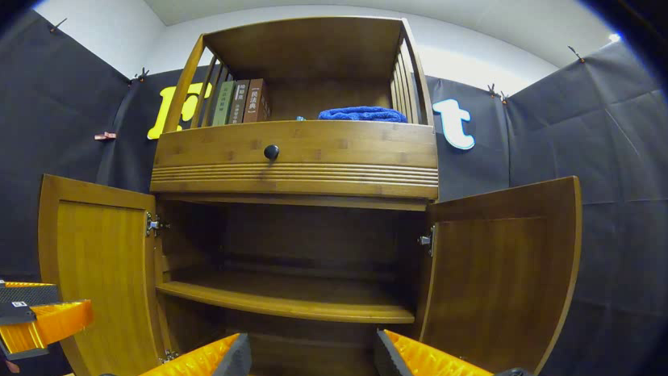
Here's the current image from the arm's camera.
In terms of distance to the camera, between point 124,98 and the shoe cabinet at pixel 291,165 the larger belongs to point 124,98.
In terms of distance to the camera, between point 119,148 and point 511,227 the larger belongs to point 119,148.
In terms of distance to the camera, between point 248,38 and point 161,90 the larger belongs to point 161,90.
